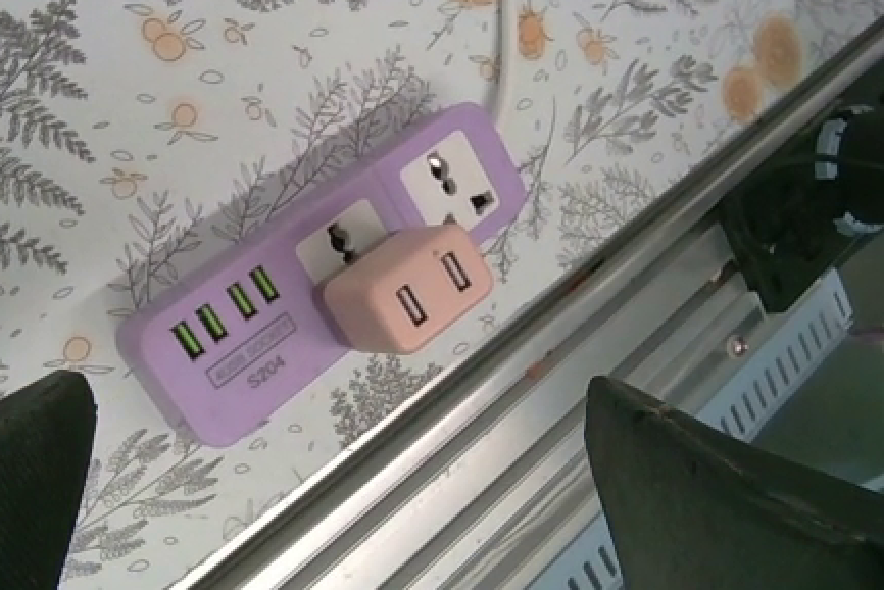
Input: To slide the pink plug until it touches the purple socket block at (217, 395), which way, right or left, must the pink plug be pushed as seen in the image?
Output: left
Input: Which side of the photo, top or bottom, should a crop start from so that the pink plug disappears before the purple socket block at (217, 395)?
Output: top
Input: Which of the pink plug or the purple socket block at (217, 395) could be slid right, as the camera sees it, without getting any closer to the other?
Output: the pink plug
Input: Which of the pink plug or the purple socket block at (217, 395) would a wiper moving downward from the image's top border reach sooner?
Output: the pink plug
